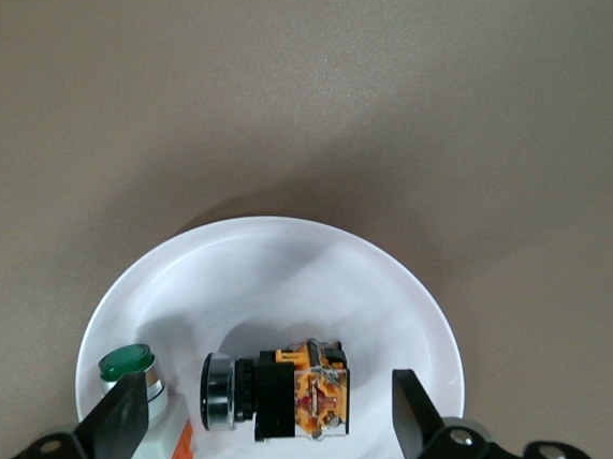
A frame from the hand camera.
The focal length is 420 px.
> Guess how far the switch located at [277, 389] is from the lens.
19.0 centimeters.
> Can you tell how far the surface at [570, 27] is from the camera?
18.9 centimeters.
> distance from the surface at [233, 19] to the switch located at [277, 389]?
16.9 centimeters.
> Any idea how far the surface at [570, 27] is from the surface at [345, 32]?
10.2 centimeters.
> What's the depth to the surface at [315, 431]?
19.4 centimeters.
